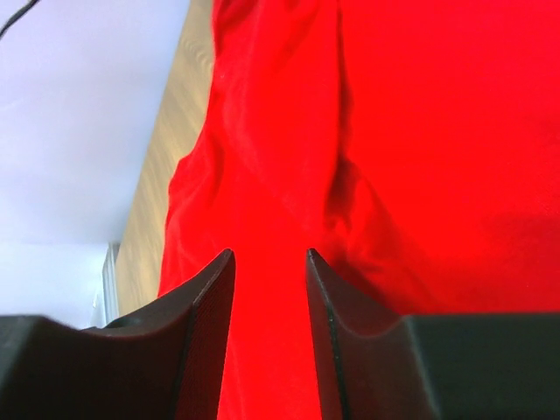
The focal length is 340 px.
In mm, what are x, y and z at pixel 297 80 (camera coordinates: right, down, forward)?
(8, -69, 180)

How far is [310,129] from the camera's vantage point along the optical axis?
6.60 inches

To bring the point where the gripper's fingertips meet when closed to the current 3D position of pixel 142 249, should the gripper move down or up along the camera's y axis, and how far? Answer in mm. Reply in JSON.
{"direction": "down", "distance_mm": 30}

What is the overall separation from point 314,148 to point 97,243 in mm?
574

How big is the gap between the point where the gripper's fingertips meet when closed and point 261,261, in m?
0.046

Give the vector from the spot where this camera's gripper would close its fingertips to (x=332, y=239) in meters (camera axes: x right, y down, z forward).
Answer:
(0.028, -0.008, 0.001)

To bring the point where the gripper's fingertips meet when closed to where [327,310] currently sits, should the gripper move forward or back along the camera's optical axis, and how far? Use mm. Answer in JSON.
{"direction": "back", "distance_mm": 65}

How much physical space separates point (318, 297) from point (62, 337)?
0.074m

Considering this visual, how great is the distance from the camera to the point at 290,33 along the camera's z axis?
18.4cm

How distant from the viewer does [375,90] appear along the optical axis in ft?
0.479

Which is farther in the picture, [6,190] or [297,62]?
[6,190]

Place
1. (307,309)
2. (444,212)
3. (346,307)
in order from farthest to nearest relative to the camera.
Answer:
(307,309) → (444,212) → (346,307)

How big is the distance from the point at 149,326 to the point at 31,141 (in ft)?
1.693

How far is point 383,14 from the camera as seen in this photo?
14.6cm

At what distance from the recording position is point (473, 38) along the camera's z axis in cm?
11.5

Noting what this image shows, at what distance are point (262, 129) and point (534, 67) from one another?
0.399 ft

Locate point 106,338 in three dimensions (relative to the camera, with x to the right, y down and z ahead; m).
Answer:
(-0.022, 0.016, 0.043)

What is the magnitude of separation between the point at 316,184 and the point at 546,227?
8.8cm

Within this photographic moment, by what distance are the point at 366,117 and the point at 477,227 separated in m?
0.066

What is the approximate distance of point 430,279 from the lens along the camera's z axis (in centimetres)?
11.6

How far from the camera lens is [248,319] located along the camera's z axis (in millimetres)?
195

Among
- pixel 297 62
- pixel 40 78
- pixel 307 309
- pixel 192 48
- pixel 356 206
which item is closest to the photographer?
pixel 356 206

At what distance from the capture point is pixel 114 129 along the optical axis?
49.6 centimetres

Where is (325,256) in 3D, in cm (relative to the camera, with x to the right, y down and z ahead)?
(1.9, 2.0, 15.2)

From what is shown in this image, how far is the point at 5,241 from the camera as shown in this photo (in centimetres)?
53.7

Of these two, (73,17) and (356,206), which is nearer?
(356,206)

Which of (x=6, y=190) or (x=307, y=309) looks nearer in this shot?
(x=307, y=309)
